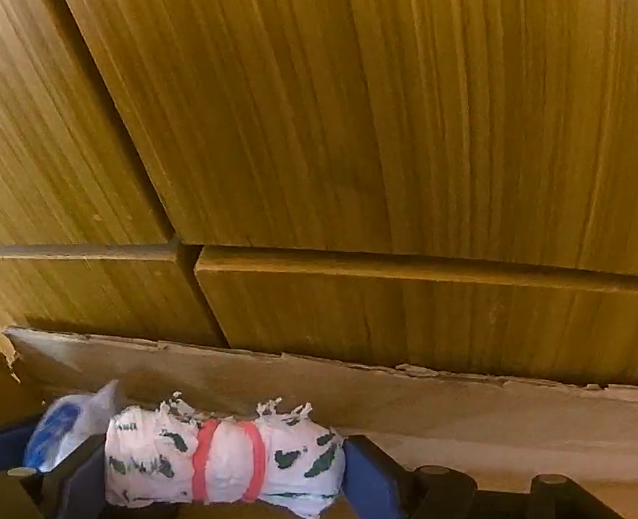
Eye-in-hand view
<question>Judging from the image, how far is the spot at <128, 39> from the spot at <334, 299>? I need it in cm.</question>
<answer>7.2 cm</answer>
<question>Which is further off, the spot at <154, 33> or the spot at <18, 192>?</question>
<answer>the spot at <18, 192></answer>
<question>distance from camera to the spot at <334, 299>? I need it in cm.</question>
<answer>12.6 cm</answer>
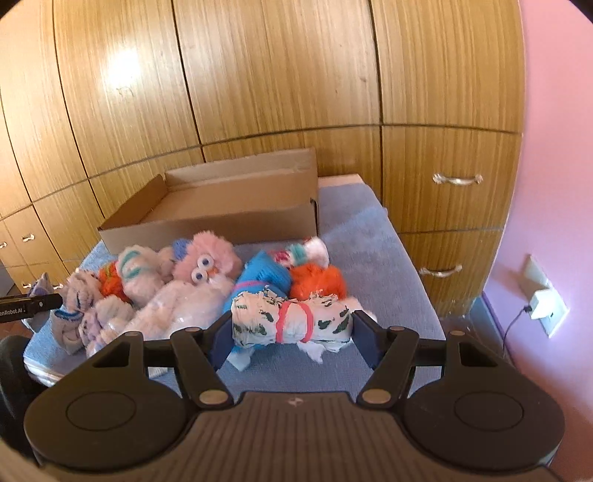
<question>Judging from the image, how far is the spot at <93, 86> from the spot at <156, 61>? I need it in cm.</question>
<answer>19.7 cm</answer>
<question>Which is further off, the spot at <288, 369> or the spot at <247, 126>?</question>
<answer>the spot at <247, 126></answer>
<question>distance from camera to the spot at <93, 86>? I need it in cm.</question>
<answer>42.1 cm</answer>
